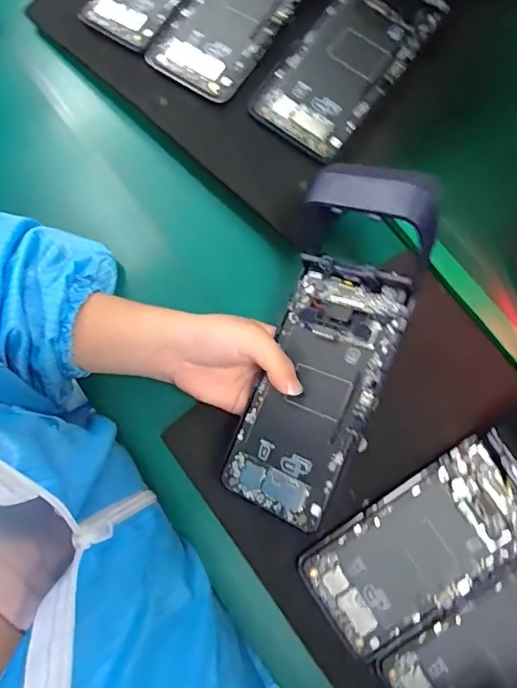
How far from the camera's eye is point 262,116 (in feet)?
1.259

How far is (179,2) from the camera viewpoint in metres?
0.410

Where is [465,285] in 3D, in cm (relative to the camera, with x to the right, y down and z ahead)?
(15.8, -4.4, 38.9)

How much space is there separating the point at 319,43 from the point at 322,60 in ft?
0.052

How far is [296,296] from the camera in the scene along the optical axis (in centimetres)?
34.4

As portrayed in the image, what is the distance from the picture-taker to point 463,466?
36.3 centimetres

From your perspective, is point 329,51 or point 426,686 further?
point 329,51

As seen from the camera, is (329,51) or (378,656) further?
(329,51)

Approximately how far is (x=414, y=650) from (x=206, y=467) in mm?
188

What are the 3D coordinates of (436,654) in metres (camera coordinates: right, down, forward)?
(0.120, 0.208, 0.343)

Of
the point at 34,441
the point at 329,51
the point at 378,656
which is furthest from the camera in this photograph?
the point at 329,51

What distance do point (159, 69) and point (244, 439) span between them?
0.298 metres

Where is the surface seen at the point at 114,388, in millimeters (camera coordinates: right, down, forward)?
(-111, 34, 393)

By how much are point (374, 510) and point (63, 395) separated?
239mm

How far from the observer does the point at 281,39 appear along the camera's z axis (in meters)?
0.390

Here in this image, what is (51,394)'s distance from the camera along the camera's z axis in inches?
14.30

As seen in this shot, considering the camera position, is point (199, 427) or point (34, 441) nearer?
point (34, 441)

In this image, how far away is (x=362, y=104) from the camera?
375 millimetres

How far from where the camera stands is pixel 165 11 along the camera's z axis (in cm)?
41.2

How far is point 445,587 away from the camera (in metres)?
0.350

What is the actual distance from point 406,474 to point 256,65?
329 mm

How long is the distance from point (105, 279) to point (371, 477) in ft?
0.840

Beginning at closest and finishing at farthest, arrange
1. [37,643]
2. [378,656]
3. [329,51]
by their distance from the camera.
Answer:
[37,643], [378,656], [329,51]
